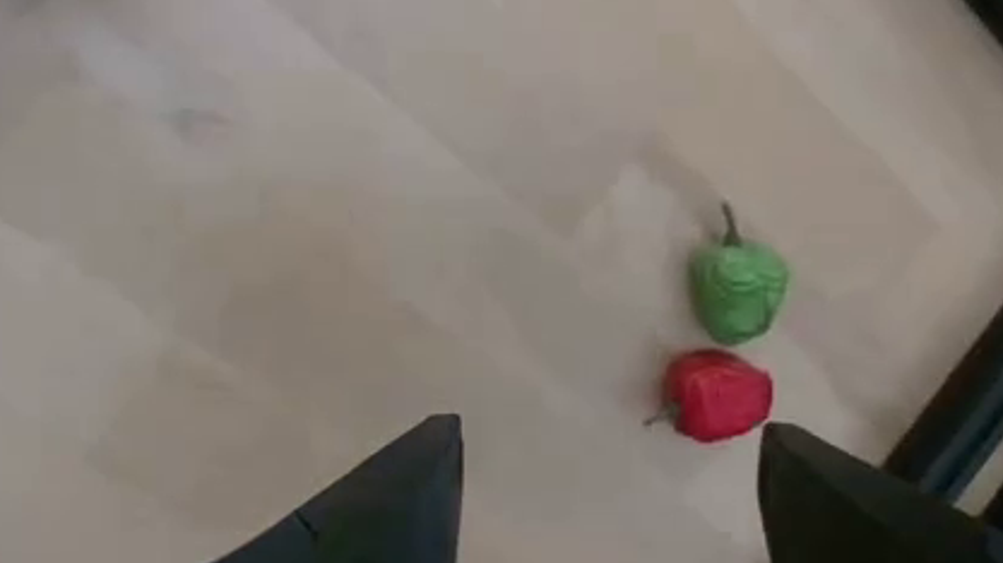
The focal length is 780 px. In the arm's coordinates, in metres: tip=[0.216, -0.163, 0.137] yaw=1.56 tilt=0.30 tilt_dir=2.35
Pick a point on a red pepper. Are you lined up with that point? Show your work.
Red pepper: at (715, 383)
Where the gripper would land: (483, 306)
Offset right in the image ≈ 0.073 m
Offset up in the image ≈ -0.025 m
Image right, in the arm's axes = (cos(yaw), sin(yaw)) = (cos(1.56), sin(1.56)) = (0.011, 1.000)
Image up, in the arm's axes = (-sin(yaw), cos(yaw)) = (-1.000, 0.011)
Move = offset right × image right + offset up × image up = 0.073 × (0.011, 1.000) + (-0.025) × (-1.000, 0.011) = (0.026, 0.073) m
New position = tip + move = (0.216, -0.163) + (0.026, 0.073) = (0.242, -0.090) m
Distance to move = √(0.026² + 0.073²) = 0.077 m
Lined up (within 0.02 m)? 0.077 ≥ 0.02, so no
